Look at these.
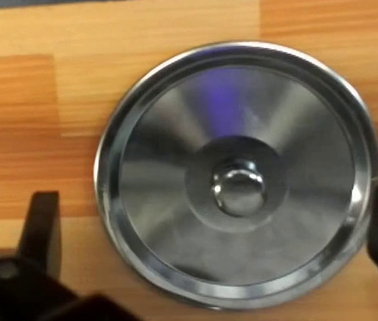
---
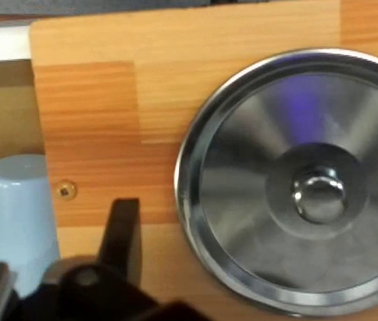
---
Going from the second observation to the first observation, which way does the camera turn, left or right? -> right
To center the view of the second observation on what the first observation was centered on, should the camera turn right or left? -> right
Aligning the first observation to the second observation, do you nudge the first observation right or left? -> right
